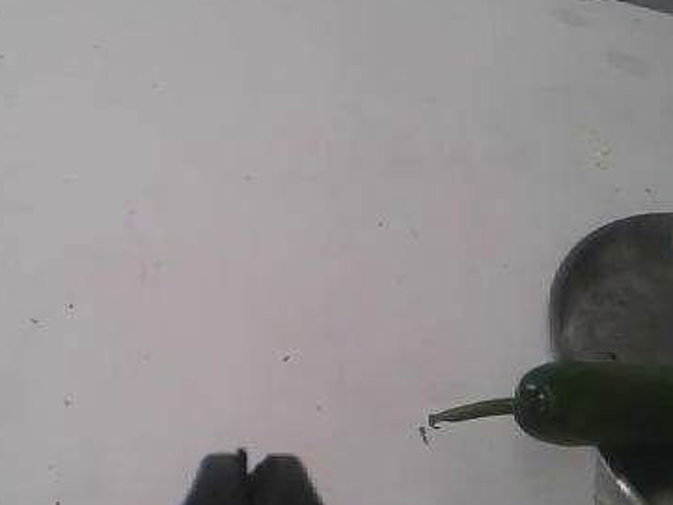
[request] I want to know how far pixel (666, 187) is from the camera.
[reply] Maybe 56.2 cm.
[request] I want to know how far pixel (96, 448) is from the camera.
[reply] Maybe 28.0 cm.
[request] I want to know how far pixel (440, 341) is from the camera.
[reply] Maybe 37.7 cm.
[request] I want to know how far pixel (299, 82) is from the camera.
[reply] Maybe 52.4 cm.
[request] I want to know how far pixel (247, 69) is from the camera.
[reply] Maybe 51.9 cm.
[request] I want to know how far pixel (207, 161) is from the camera.
[reply] Maybe 42.9 cm.
[request] Range to pixel (547, 163)?
[reply] Maybe 53.8 cm.
